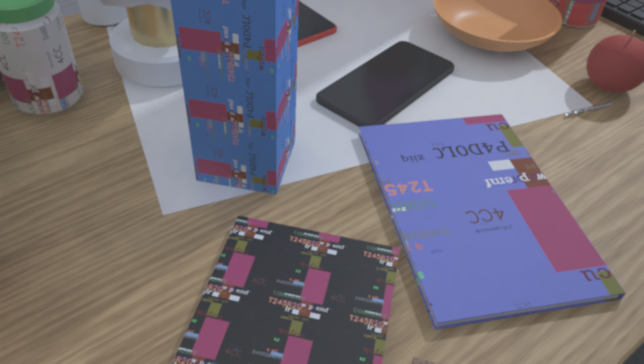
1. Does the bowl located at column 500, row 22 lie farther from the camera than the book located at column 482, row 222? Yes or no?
Yes.
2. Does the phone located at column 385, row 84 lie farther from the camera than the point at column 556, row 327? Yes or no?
Yes.
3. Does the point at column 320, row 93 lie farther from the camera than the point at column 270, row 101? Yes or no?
Yes.
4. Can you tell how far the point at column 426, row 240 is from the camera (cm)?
Approximately 43.8 cm.
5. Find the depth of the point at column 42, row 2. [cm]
Approximately 47.3 cm.
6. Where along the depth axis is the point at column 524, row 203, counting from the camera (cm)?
Approximately 47.3 cm.
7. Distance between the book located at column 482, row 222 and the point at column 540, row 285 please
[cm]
Approximately 6.7 cm.
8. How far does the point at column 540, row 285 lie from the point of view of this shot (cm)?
Approximately 41.3 cm.
